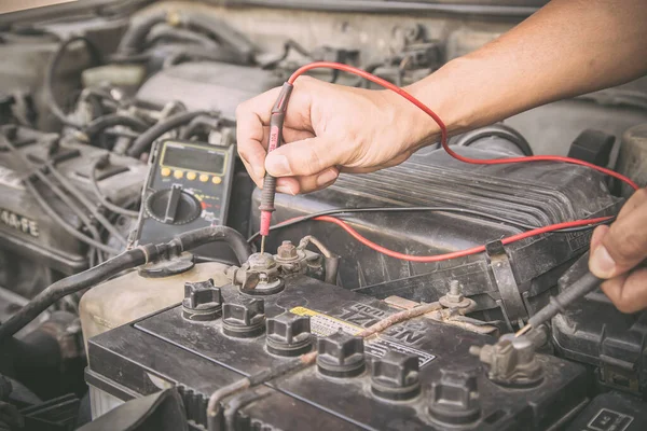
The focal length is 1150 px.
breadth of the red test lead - 0.4 inches
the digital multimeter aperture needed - 4.1 inches
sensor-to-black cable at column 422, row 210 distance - 39.9 inches
